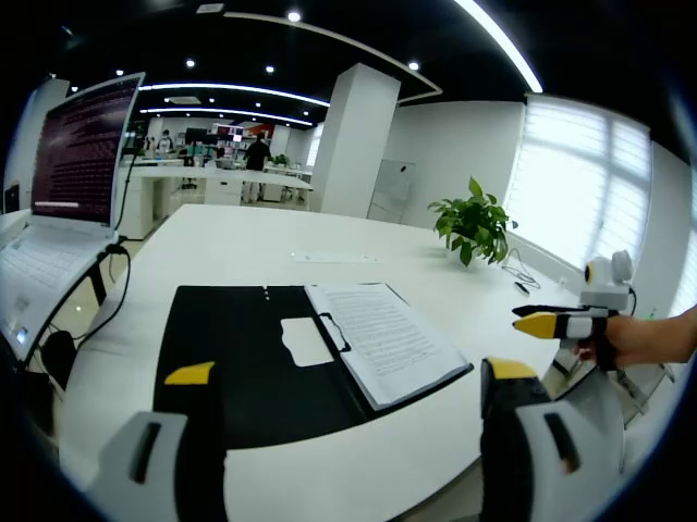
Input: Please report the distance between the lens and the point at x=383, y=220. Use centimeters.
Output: It's 385.5 centimeters away.
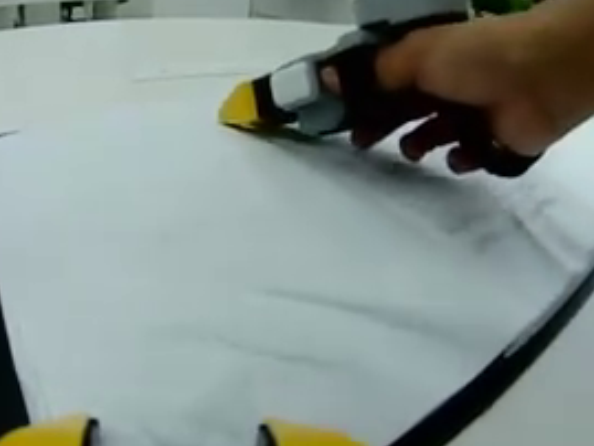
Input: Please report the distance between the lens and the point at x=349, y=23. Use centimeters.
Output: It's 305.1 centimeters away.
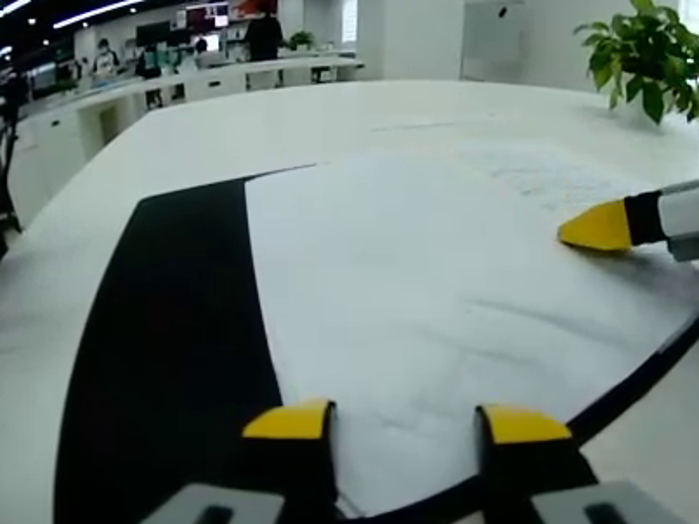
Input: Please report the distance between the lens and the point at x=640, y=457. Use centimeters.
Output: It's 8.8 centimeters away.
